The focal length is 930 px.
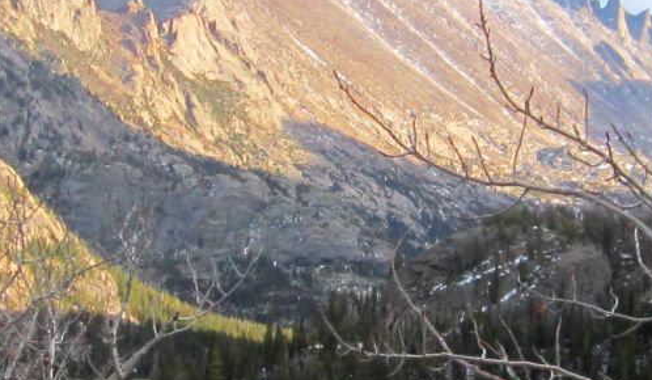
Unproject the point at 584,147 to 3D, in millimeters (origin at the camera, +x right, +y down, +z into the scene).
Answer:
(1090, -179, 3908)

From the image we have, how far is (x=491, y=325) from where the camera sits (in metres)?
66.2

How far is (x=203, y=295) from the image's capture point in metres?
7.37

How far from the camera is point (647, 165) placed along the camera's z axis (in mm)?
3847

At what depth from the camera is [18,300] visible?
25.6 feet

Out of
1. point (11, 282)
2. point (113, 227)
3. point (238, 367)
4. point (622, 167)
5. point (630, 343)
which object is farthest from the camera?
point (238, 367)

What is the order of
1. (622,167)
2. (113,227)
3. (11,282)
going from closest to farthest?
(622,167)
(11,282)
(113,227)

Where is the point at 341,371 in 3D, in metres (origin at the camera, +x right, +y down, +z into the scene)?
(1.18, 14.12, 72.28)

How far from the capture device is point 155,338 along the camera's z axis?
6.48 metres

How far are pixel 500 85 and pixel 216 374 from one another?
25.0m

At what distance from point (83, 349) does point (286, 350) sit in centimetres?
7098

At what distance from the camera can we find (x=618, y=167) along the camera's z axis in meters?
3.63

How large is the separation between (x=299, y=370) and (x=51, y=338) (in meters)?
68.9

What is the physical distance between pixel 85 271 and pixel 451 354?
12.9ft

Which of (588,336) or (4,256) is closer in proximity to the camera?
(4,256)

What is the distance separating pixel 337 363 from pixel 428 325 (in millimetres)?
69353

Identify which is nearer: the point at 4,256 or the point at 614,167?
the point at 614,167

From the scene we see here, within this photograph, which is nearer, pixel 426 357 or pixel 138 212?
pixel 426 357

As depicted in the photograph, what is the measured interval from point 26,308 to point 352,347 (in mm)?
2860

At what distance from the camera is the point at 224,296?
623 centimetres

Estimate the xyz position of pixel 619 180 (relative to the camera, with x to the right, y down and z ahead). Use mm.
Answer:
(1238, -41, 3895)

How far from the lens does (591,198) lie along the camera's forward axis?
3624mm

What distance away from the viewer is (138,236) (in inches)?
295
